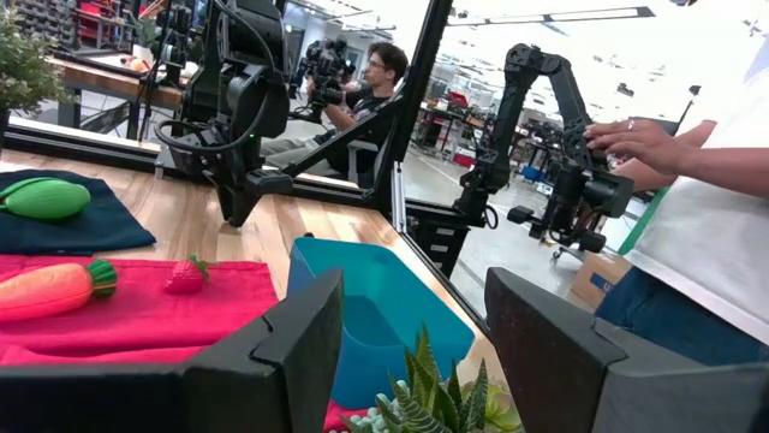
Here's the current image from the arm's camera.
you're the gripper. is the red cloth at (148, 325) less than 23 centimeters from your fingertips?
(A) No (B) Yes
A
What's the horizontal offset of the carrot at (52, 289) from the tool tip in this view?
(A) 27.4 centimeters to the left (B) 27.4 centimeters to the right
A
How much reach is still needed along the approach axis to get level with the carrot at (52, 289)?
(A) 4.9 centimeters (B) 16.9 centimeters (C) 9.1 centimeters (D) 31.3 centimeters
B
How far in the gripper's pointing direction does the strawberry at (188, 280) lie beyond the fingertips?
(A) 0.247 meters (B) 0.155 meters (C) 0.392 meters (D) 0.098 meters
A
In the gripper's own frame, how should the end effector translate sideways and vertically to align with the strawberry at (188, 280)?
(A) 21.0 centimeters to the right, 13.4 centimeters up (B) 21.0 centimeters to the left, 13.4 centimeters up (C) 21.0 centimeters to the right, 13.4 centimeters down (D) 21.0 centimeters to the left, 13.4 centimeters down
D
